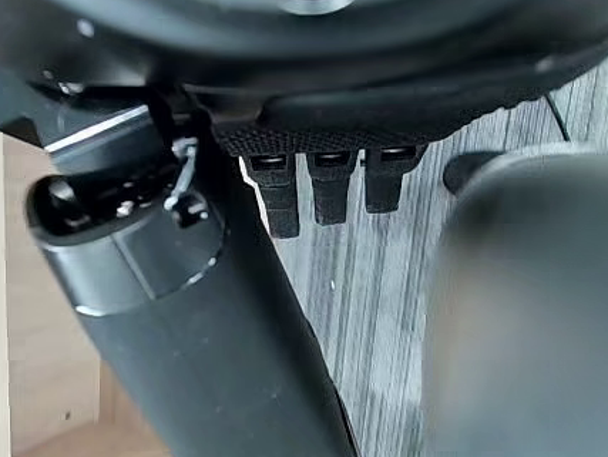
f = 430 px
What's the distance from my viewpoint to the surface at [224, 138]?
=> 7.3 cm.
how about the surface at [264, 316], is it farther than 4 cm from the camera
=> Yep.
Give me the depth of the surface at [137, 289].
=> 5.4 cm.
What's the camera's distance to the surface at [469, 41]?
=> 5.0 cm.
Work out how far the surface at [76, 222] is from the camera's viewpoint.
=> 6.1 cm.
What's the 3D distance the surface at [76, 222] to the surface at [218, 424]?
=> 3.7 cm.
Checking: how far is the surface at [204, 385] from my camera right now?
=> 6.1 cm.
